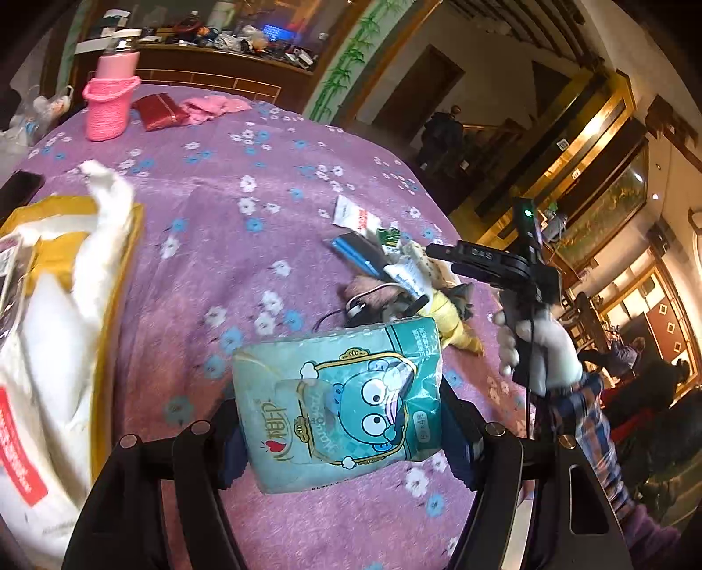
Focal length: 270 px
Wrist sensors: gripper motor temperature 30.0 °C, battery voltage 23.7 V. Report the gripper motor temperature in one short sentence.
The gripper motor temperature is 30.0 °C.
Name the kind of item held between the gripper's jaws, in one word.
Packet
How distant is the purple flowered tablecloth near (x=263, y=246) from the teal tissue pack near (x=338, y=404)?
226mm
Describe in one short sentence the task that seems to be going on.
Someone seems to be using grippers to pick up and move items on a table.
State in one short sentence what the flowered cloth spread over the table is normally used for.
It is used to cover and protect a table.
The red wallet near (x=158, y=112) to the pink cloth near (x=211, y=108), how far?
107mm
